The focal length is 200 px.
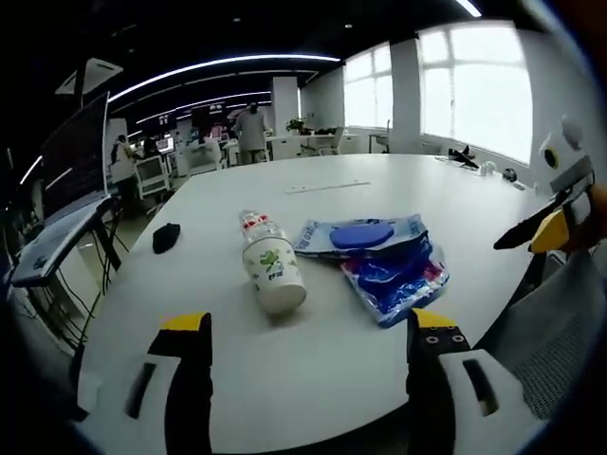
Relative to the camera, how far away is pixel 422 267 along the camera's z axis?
0.796ft

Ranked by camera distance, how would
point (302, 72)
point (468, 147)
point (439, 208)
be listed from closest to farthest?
point (439, 208) → point (468, 147) → point (302, 72)

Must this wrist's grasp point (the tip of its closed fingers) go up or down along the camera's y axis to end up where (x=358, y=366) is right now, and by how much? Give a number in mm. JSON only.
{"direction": "down", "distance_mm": 89}

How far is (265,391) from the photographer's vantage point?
0.14 meters

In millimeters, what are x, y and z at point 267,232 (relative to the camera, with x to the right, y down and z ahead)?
(-60, 10, 282)

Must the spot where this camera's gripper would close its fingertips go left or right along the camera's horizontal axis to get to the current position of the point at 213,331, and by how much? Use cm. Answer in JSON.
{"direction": "left", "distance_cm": 11.2}

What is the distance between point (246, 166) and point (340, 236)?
2.888ft

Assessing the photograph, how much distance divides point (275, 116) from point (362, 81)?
2884 mm

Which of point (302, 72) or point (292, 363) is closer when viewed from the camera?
point (292, 363)

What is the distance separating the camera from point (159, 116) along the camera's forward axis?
225.7 cm

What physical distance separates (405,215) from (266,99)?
648.2cm

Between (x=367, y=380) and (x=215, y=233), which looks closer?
(x=367, y=380)

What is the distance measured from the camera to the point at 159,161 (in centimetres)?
204.2

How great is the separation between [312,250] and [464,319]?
0.25m

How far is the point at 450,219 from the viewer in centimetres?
41.3

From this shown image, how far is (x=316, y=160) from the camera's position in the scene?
1.05 m

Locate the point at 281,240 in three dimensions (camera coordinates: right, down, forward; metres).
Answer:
(-0.037, 0.019, 0.259)

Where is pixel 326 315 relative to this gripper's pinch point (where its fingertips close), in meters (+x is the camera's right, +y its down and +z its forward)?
(0.023, 0.055, 0.096)

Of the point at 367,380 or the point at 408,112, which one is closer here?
the point at 367,380

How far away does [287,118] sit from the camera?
5.45 meters

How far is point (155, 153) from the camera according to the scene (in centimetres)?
207.6

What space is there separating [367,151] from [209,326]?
157.23 inches

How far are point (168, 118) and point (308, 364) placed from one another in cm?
379.1

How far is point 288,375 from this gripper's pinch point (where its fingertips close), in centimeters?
10.0

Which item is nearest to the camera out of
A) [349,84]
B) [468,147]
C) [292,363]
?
[292,363]

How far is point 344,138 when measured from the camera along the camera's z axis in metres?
3.31

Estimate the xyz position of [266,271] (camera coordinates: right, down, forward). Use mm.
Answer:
(-47, 50, 212)
